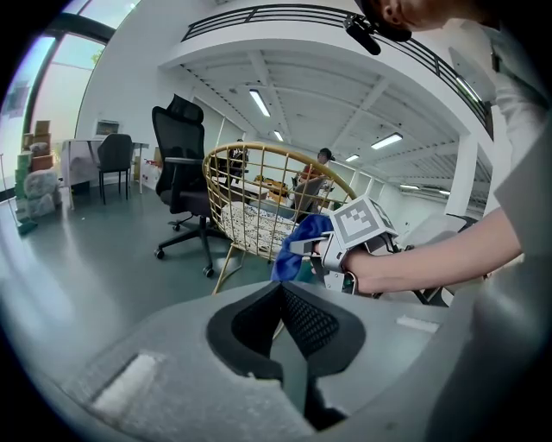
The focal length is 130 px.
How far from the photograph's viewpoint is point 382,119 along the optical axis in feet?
5.476

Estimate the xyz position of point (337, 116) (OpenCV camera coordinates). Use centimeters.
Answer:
(144.1, -245.2, 249.8)

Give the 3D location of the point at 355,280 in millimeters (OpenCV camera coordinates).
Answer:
(115, 90, 165)

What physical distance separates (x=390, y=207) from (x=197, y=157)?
7.122 meters

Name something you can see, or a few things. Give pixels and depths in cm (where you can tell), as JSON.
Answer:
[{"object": "cloth", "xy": [286, 264], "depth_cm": 28.2}, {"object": "black office chair", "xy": [185, 164]}]

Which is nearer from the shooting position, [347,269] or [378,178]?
[347,269]

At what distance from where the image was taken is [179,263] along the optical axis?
744 mm

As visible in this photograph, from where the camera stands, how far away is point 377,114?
5.763 ft

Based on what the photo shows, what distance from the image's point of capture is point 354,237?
155 millimetres

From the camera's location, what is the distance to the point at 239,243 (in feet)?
1.330

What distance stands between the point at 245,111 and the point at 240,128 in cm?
95.4

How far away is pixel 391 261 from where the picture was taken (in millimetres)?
135

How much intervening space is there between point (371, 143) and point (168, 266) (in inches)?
194.18

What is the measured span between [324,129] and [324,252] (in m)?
4.438

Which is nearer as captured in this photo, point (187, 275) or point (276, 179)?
point (187, 275)

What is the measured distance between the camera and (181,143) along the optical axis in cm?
73.4

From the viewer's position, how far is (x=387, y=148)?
2801 millimetres

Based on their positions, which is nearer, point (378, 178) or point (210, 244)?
point (210, 244)
